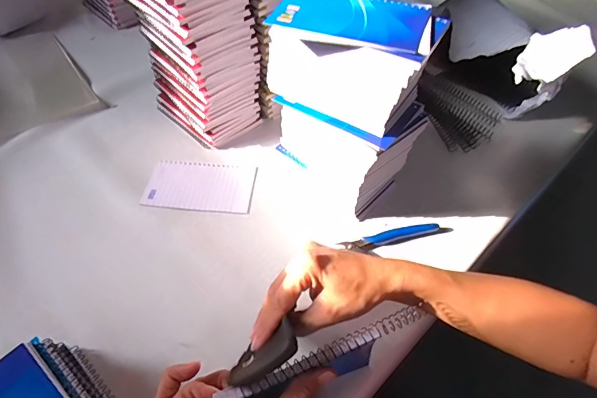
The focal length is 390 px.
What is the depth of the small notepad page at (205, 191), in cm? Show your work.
Edge pixels: (147, 183), (253, 190)
Physical size ~ 13.6 cm
Size in pixels = sqrt((253 - 147)**2 + (190 - 183)**2) = 106 px
Distance from the camera = focal length * physical size / size in pixels = 390 * 13.6 / 106 = 50.0 cm
